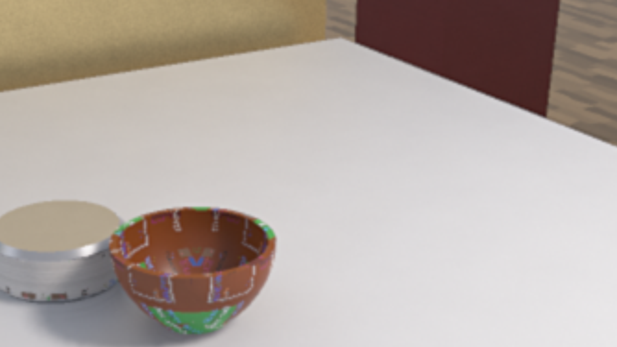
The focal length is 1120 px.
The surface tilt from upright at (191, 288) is 7°.
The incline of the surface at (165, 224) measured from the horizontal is 82°.
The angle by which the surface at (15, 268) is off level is 90°.
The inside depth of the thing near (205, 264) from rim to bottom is 46 millimeters.
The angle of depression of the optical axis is 22°.
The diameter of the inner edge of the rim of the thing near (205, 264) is 87 millimeters.
